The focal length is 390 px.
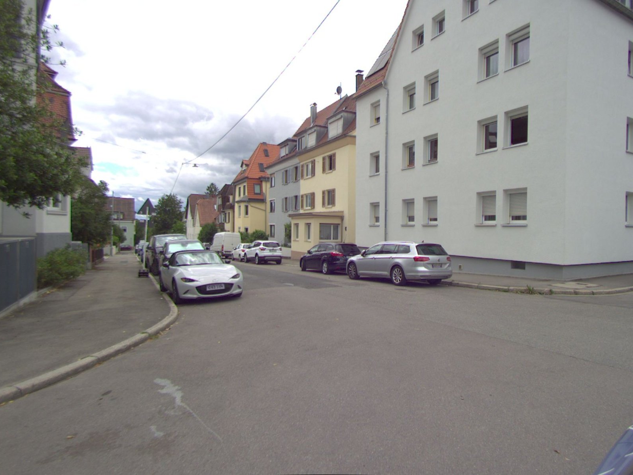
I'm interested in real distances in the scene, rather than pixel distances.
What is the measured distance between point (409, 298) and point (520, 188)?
24.5 feet

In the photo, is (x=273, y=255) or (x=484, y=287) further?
(x=273, y=255)

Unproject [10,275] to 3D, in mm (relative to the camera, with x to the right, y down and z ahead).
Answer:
(-5805, 698, 7618)

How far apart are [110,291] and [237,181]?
50.4m

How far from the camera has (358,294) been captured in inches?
404

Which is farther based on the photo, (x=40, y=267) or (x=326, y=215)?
(x=326, y=215)

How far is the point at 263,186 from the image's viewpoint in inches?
2233

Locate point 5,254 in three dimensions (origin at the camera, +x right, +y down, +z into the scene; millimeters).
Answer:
(-5668, 296, 7316)

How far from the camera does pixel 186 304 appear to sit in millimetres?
9822

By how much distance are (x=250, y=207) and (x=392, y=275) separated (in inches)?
1758

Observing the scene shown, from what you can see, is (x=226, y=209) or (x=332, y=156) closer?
(x=332, y=156)

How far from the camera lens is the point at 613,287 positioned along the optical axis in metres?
10.8

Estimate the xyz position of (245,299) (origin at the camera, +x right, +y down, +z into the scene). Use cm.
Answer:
(-179, 150, 996)

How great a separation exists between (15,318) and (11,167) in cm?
261

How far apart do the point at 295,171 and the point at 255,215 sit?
55.7ft

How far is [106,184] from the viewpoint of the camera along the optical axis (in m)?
23.0

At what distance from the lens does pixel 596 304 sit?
8801 mm

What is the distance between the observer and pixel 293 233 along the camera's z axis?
34462 millimetres

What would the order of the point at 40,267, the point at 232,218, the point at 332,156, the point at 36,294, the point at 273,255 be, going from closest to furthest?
1. the point at 36,294
2. the point at 40,267
3. the point at 273,255
4. the point at 332,156
5. the point at 232,218

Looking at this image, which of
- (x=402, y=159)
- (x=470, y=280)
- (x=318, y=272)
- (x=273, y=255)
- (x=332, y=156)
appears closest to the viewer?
(x=470, y=280)

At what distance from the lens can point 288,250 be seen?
118ft

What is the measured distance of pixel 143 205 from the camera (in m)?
17.7

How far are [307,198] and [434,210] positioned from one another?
21.5 meters
